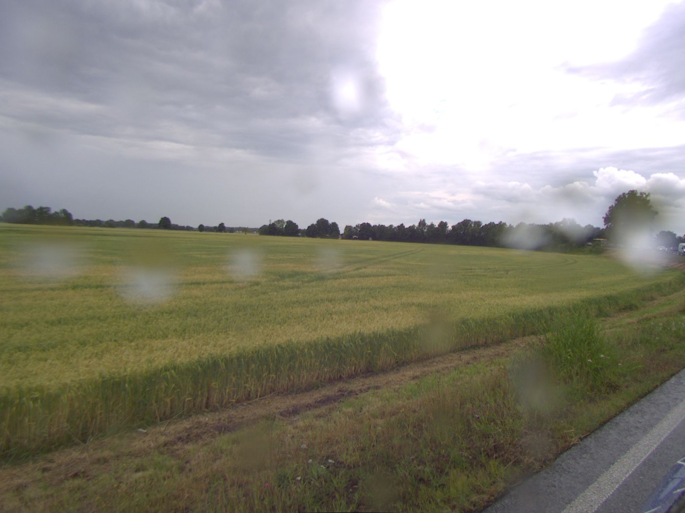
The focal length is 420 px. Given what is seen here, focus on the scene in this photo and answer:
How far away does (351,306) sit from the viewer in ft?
41.3

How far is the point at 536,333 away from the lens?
452 inches

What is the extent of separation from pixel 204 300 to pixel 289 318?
12.6ft

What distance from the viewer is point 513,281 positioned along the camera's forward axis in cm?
2396

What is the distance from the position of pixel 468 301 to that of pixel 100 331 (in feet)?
35.5

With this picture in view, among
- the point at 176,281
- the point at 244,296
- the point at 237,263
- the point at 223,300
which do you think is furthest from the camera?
the point at 237,263

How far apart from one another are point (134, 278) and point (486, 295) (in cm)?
1511

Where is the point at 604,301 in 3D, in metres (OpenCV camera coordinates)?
(9.89, 1.64, 15.85)

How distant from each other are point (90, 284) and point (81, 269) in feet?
25.3

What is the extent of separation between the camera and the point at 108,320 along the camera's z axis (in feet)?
30.3

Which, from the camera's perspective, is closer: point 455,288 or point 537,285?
point 455,288

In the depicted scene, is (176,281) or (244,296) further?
(176,281)

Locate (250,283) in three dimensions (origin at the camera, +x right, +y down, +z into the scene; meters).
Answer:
(-4.13, 1.16, 19.24)

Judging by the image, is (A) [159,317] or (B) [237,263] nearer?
(A) [159,317]

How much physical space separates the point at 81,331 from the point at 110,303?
13.6ft

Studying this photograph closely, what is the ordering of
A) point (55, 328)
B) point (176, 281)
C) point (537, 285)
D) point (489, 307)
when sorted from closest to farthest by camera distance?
1. point (55, 328)
2. point (489, 307)
3. point (176, 281)
4. point (537, 285)

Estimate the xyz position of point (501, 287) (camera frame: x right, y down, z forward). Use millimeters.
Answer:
(7498, 1412, 19928)

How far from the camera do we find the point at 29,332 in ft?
26.1

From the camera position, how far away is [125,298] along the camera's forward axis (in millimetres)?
12781

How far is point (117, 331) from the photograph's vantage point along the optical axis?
27.3ft

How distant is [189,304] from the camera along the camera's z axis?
11.8 meters

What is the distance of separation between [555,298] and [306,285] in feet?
33.5

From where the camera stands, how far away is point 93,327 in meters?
8.72
